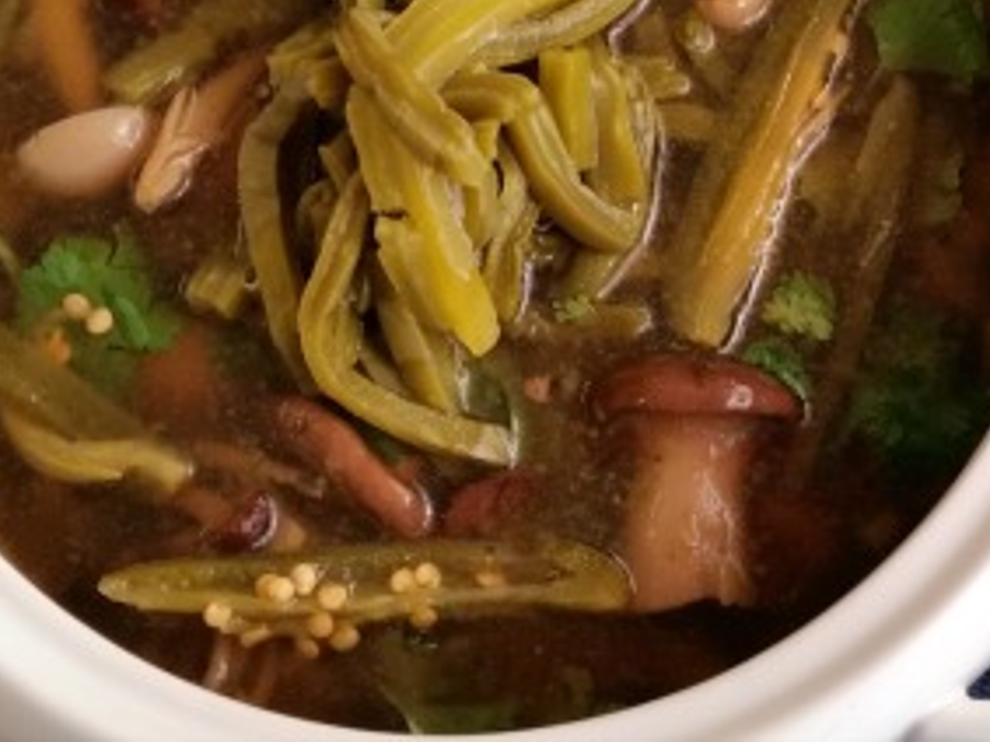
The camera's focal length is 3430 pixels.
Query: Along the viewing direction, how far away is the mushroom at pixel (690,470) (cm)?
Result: Looks like 51.8 centimetres.
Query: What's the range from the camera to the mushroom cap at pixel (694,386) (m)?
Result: 0.517 metres, roughly.
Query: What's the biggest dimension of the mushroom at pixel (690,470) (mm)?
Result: About 37 millimetres, I think.
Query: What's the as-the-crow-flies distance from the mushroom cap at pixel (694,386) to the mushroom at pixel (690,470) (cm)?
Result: Roughly 1.3 centimetres in a straight line.
